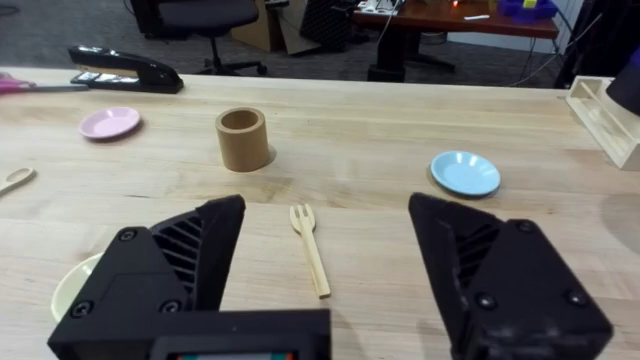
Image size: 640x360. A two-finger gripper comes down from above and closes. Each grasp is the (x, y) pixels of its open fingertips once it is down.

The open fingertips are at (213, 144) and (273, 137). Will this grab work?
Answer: Yes

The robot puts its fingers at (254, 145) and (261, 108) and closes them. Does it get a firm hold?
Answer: No

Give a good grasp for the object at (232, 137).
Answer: [[210, 145], [275, 136]]

